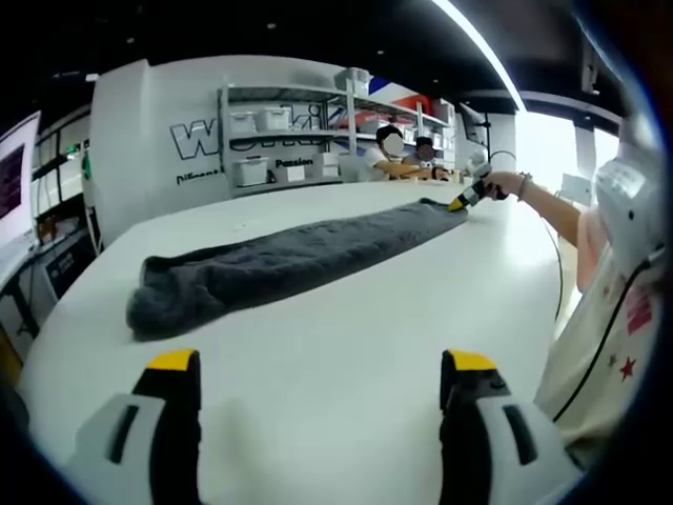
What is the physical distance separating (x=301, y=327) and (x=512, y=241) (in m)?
0.478

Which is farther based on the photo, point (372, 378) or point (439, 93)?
point (439, 93)

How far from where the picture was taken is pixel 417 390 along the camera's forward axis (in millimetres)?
122

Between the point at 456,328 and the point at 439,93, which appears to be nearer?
the point at 456,328

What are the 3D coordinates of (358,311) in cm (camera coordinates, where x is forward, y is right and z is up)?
(21.1, 2.8, -5.9)

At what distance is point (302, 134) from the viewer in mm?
2147

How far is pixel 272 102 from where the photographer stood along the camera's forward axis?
2319 mm

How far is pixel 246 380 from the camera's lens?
13.6cm

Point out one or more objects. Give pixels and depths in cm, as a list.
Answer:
- wall lettering (194, 141): 189.0 cm
- bench (315, 347): 16.9 cm
- shelves (305, 132): 216.0 cm

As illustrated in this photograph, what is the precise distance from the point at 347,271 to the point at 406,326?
0.373 feet

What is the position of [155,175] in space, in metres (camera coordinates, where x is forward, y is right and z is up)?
(1.746, -1.906, 0.842)

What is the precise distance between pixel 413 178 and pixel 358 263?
141.6 cm

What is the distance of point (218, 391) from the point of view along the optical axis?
0.122 m

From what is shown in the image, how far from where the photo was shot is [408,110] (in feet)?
9.621

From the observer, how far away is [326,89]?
85.10 inches

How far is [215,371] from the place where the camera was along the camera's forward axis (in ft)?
0.456

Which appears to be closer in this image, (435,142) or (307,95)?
(307,95)

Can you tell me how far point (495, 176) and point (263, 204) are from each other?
77.3cm
